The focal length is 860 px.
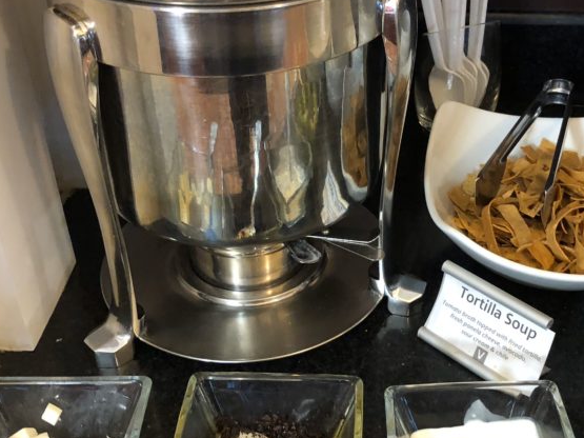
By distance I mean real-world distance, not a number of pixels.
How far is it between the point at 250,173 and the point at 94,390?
0.64ft

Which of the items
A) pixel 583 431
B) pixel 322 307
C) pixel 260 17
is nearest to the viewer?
pixel 260 17

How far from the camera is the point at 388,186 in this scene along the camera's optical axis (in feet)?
2.23

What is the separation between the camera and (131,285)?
683mm

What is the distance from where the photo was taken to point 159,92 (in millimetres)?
565

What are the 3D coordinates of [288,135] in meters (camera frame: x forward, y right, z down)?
(0.59, 0.00, -0.06)

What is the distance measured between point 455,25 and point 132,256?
1.28ft

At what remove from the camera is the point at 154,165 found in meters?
0.60

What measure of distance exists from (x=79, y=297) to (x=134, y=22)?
311 mm

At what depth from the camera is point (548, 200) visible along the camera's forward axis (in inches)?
28.1

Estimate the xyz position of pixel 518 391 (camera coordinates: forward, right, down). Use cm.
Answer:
(60, 16, 12)

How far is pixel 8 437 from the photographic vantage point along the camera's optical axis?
0.63 m

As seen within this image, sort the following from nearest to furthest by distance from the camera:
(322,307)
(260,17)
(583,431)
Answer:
(260,17), (583,431), (322,307)

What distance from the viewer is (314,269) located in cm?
77

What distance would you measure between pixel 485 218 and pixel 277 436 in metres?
0.26

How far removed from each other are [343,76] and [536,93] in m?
0.45

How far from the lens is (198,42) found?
0.53 m

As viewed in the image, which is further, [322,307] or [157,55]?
[322,307]

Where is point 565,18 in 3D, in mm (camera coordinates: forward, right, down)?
(922, 296, -218)

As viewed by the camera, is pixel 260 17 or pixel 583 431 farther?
pixel 583 431

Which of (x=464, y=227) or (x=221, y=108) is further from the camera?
(x=464, y=227)

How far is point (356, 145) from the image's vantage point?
0.63 meters

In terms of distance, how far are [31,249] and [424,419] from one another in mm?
337
